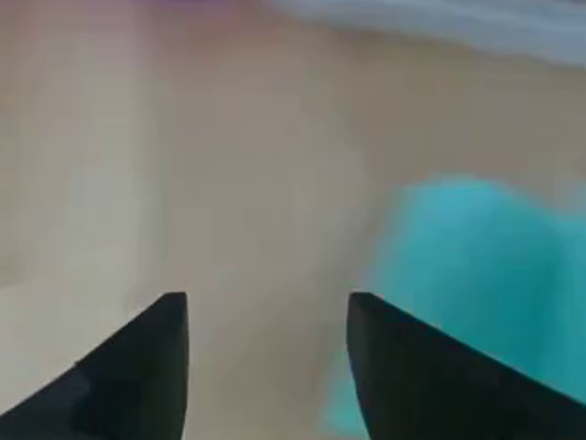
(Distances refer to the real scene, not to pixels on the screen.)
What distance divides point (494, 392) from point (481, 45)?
0.492 ft

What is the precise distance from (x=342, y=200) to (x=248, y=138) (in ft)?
0.125

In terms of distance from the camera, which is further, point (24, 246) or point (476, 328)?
point (24, 246)

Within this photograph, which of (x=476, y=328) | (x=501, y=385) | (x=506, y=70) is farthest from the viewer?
(x=506, y=70)

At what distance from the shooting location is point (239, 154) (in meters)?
0.195

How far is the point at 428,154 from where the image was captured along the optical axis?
0.623ft

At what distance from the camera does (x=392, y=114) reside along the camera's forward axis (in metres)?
0.193

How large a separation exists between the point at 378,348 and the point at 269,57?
0.134 metres

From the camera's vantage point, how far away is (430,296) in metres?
0.171

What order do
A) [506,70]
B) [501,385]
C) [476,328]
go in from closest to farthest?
[501,385], [476,328], [506,70]

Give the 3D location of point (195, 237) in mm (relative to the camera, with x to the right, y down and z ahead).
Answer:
(-33, 6, 191)

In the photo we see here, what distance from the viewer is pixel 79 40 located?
207 millimetres

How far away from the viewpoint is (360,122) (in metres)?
0.193

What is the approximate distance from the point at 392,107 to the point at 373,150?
0.016m

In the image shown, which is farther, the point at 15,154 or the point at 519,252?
the point at 15,154

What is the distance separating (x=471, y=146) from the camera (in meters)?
0.189

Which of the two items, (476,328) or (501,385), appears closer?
(501,385)

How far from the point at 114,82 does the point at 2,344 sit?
101 mm

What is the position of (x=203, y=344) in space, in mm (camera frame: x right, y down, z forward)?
(-29, 40, 185)

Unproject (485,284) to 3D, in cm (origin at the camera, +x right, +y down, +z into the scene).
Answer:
(5.4, 1.8, 17.2)

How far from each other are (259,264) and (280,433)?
0.053m

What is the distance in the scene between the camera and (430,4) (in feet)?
0.556

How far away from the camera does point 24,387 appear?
0.187 m
